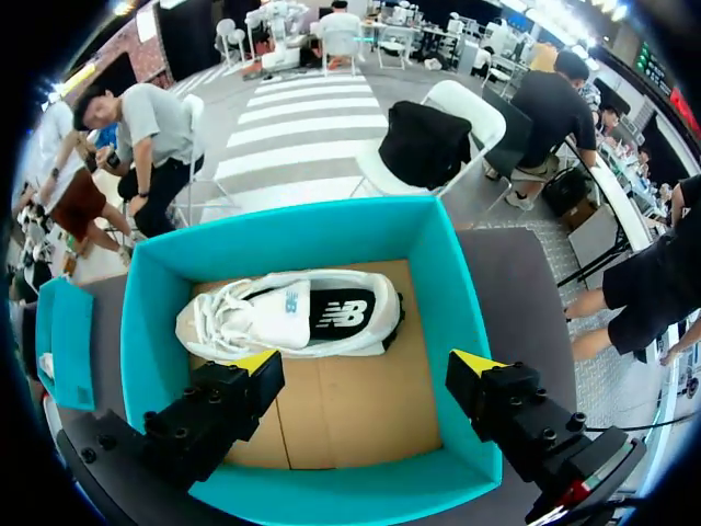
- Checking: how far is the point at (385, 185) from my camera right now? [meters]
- 0.866 m.
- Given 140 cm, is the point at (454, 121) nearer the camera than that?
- Yes.
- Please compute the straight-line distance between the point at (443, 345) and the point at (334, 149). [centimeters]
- 168.9 cm.
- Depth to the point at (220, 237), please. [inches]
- 8.4 in.
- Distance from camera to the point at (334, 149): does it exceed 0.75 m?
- Yes.
